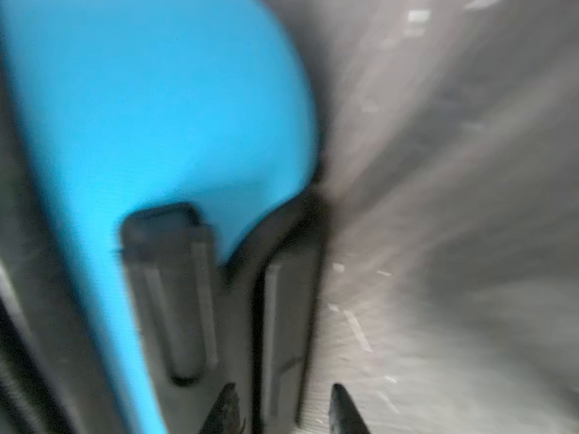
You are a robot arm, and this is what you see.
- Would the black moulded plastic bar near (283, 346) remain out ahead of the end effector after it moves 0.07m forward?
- no
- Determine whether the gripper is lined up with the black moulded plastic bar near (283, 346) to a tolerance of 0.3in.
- no
